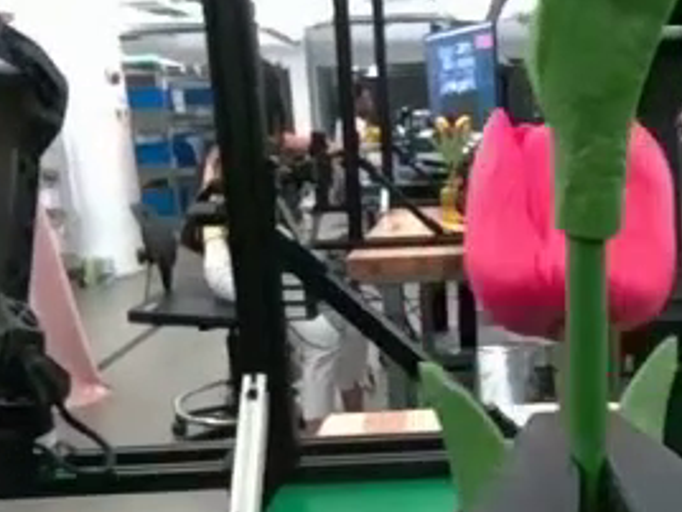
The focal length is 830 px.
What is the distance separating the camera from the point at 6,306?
786 millimetres

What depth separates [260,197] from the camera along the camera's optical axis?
0.72 m

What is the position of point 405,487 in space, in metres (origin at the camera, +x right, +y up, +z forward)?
(0.059, -0.206, 0.727)

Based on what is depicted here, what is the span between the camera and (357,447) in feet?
2.60

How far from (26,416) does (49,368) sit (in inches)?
1.85

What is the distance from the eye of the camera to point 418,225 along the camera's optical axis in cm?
223.7

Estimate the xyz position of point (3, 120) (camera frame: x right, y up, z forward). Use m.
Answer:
(-0.293, 0.118, 0.804)

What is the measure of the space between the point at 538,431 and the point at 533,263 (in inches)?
2.17

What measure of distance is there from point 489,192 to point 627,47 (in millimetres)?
75

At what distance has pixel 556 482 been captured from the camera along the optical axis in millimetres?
79

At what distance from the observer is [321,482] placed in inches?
29.85

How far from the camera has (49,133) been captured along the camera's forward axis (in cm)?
83.5

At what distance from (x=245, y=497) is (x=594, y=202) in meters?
0.64

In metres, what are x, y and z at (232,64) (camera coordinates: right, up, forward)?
(-0.083, 0.153, 0.705)

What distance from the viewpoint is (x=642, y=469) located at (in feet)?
0.26

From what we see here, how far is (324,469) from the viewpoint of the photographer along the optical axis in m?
0.76
